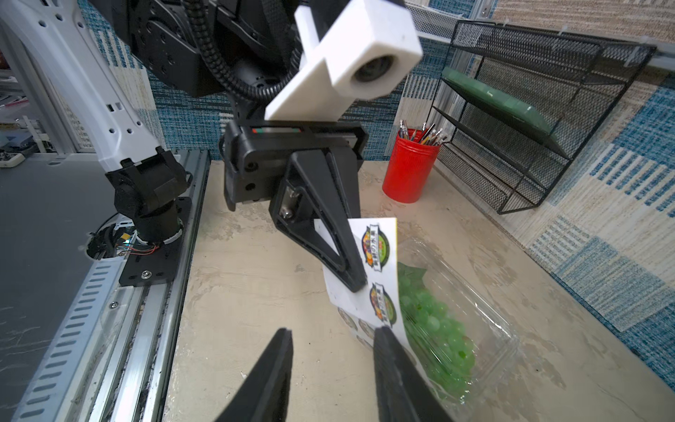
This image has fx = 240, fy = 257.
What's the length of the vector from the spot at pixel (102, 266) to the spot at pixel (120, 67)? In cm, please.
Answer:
43.2 centimetres.
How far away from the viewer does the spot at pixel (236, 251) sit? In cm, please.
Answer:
43.9 centimetres.
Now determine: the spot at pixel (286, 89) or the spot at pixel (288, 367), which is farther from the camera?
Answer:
The spot at pixel (286, 89).
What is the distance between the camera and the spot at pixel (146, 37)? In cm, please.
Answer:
19.6 centimetres.
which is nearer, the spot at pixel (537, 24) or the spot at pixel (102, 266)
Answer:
The spot at pixel (102, 266).
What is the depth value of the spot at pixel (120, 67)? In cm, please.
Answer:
53.4 centimetres.
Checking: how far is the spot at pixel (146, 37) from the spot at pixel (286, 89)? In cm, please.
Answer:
16.5 centimetres.
